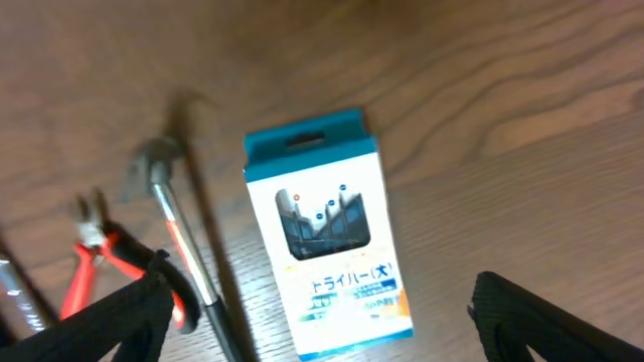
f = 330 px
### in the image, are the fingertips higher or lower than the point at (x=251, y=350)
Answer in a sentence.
The fingertips are higher in the image.

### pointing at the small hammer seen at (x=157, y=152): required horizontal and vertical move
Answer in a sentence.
3.7 inches to the left and 0.3 inches up should do it.

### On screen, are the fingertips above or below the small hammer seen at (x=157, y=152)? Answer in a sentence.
The fingertips appear below the small hammer seen at (x=157, y=152) in the image.

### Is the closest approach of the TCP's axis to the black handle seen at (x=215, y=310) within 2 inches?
Nope.

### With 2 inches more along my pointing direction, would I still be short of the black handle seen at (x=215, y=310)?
Yep.

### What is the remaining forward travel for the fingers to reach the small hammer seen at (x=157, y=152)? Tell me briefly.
Estimated 4.2 inches.

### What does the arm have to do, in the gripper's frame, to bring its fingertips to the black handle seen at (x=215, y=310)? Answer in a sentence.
The TCP reaches the black handle seen at (x=215, y=310) after a tool-frame translation of 2.5 inches to the left, 3.3 inches down and 2.9 inches forward.

